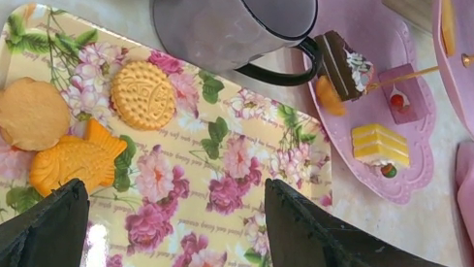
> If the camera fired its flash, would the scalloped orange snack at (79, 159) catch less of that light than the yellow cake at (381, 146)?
No
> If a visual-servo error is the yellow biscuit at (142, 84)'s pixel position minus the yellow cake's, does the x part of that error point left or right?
Left
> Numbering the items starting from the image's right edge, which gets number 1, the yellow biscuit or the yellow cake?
The yellow cake
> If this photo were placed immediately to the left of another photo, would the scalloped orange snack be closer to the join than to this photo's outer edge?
No
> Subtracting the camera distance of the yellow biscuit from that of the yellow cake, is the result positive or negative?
Positive
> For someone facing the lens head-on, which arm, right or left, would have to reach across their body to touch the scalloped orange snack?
Left
